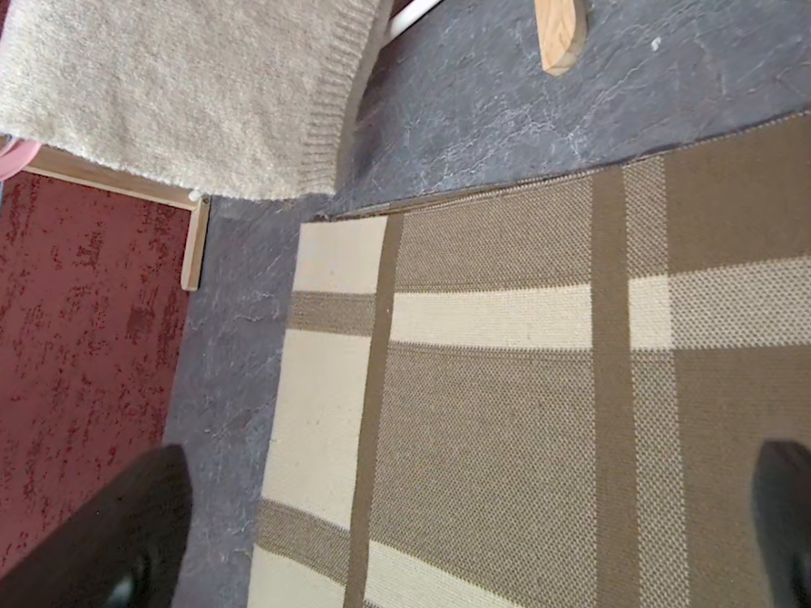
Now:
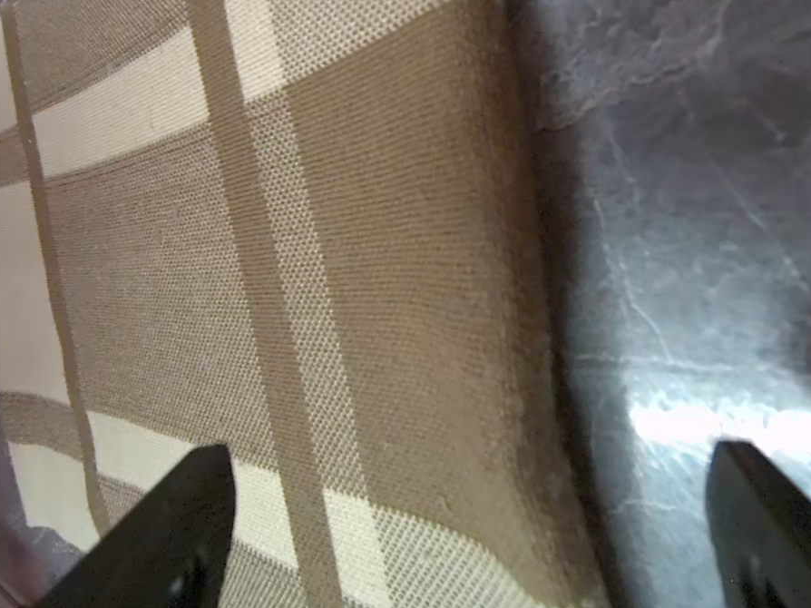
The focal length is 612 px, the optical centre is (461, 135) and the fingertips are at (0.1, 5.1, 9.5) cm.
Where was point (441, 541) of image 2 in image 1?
out of view
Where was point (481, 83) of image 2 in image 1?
out of view
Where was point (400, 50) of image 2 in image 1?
[789, 359]
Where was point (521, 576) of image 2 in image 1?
out of view
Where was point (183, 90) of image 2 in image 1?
[570, 322]
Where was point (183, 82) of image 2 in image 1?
[572, 317]
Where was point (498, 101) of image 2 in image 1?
out of view
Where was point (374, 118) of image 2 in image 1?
[754, 394]
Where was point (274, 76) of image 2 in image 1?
[663, 340]
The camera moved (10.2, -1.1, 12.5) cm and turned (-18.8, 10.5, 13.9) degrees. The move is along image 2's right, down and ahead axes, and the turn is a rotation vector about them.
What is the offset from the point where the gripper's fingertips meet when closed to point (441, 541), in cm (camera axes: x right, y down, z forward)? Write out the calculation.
In image 1: out of view, so can't triangulate
Estimated depth: about 15.8 cm
Right of the camera: about -0.5 cm
Down from the camera: about 9.8 cm
From the fingertips = (right, down, depth) - fingertips = (-0.5, 9.8, 15.8) - (0.1, 5.1, 9.5) = (-0.6, 4.7, 6.3) cm
If I closed now, would that point be between the fingertips? no
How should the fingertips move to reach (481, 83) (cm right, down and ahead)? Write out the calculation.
In image 1: out of view, so can't triangulate
Estimated depth: about 12.9 cm
Right of the camera = (x - centre x) * depth / focal length = (481 - 461) * 12.9 / 612 = 0.4 cm
Down from the camera = (y - centre y) * depth / focal length = (83 - 135) * 12.9 / 612 = -1.1 cm
From the fingertips = (right, down, depth) - fingertips = (0.4, -1.1, 12.9) - (0.1, 5.1, 9.5) = (0.3, -6.2, 3.4) cm
If I closed now, would that point be between the fingertips? no
